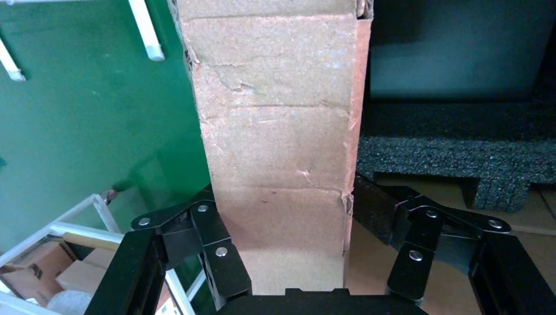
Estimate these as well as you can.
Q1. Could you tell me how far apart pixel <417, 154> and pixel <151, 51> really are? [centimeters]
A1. 114.0 cm

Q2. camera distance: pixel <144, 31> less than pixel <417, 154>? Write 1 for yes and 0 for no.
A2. 0

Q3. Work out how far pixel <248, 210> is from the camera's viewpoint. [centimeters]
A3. 12.7 cm

